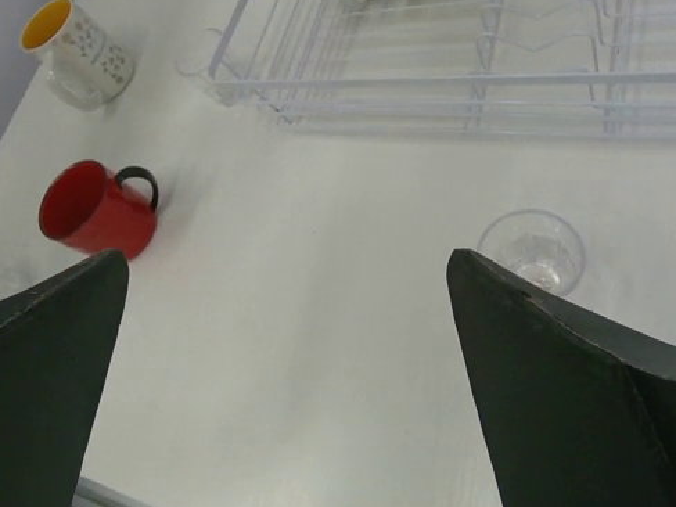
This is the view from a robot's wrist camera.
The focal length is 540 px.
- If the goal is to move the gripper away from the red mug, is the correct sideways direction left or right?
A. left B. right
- B. right
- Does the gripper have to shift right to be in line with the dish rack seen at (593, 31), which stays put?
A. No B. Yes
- B. Yes
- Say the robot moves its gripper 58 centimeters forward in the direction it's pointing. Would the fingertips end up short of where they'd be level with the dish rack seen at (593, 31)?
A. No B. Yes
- A. No
